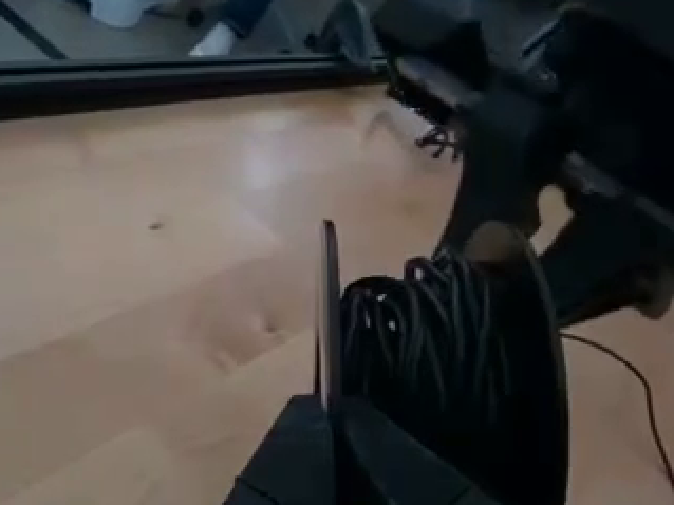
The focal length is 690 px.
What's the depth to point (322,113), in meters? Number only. 0.507
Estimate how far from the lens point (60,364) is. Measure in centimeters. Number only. 22.2
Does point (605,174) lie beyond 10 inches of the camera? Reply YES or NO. NO
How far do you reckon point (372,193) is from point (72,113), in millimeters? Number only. 186
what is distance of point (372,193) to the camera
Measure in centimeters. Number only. 43.9
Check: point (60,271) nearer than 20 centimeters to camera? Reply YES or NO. NO
